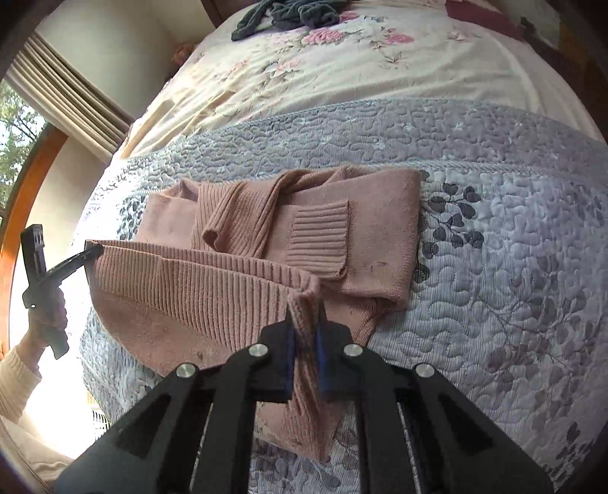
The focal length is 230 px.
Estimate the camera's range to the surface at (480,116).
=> ~24.5 cm
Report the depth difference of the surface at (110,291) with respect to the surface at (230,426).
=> ~13.3 cm
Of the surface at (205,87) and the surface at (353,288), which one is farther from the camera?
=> the surface at (205,87)
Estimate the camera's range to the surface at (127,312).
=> ~16.7 cm
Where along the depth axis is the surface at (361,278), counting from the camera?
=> ~22.8 cm
